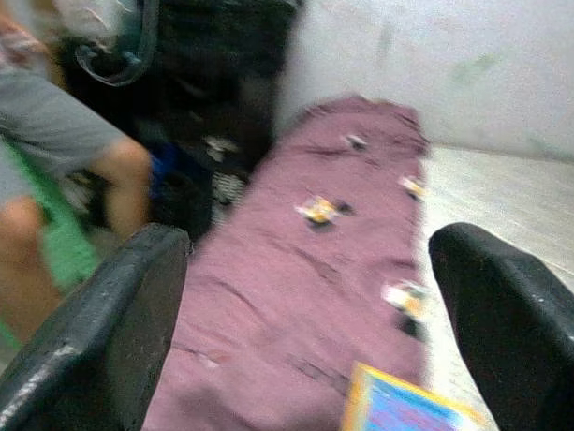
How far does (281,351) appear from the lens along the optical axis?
48.5 cm

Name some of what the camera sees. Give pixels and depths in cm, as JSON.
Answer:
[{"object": "book", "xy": [404, 415], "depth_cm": 45.9}]

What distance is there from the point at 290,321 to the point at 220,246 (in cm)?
26.7

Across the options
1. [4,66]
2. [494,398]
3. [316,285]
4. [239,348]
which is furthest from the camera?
[4,66]

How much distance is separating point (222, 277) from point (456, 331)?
60.5cm

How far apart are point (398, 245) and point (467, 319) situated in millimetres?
719

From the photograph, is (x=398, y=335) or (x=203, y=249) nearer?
(x=398, y=335)

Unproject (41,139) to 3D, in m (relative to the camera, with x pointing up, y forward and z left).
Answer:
(0.182, 0.912, 0.586)

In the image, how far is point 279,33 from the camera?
1120mm

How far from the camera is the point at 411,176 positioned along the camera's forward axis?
1080 millimetres

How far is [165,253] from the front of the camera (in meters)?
0.084

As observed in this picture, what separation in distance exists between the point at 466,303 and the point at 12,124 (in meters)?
1.064

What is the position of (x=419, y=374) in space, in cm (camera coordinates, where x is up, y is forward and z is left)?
(-21.8, 53.1, -18.3)

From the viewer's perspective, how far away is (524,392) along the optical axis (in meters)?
0.067

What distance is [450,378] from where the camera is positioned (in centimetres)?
53.9

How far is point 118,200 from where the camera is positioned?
1038mm

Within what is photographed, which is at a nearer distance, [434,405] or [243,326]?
[434,405]

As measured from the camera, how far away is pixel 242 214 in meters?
0.893
